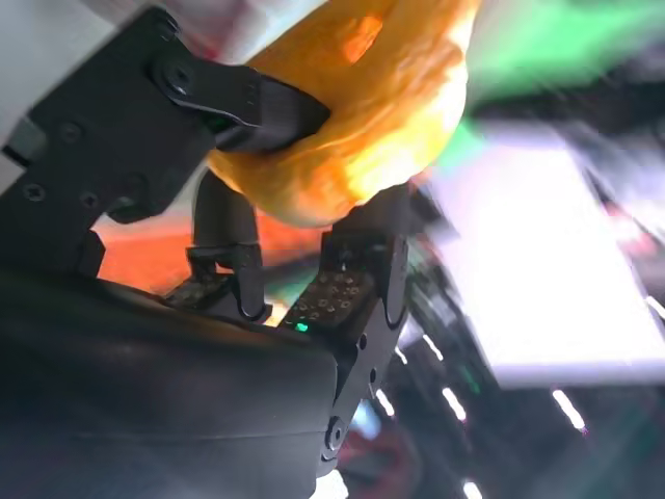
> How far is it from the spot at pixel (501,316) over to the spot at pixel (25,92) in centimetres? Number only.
258
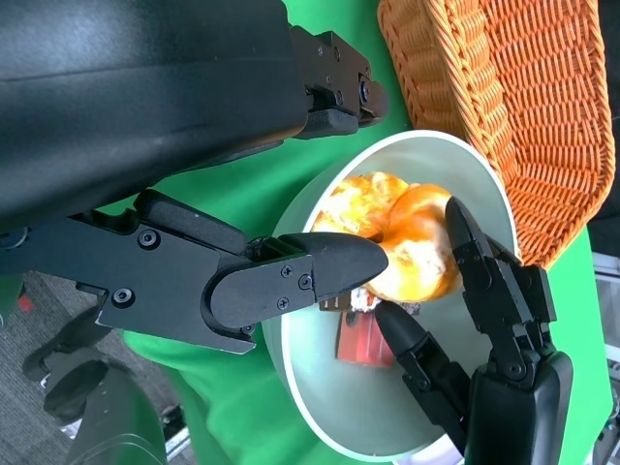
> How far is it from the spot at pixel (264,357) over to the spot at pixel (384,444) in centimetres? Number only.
10
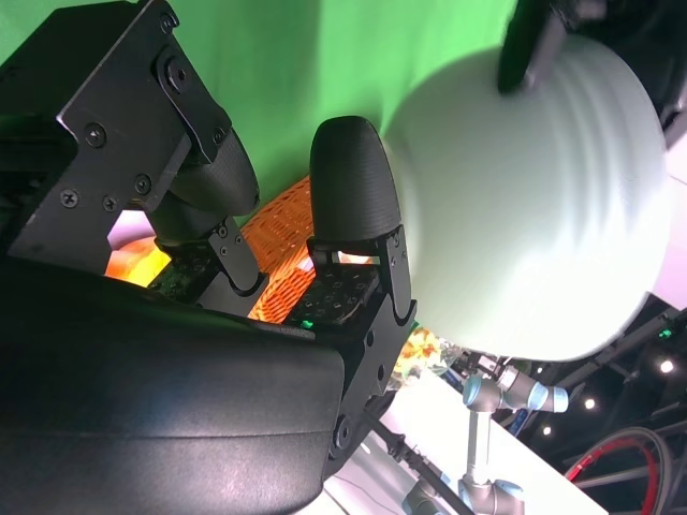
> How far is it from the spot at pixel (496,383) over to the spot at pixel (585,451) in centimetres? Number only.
427
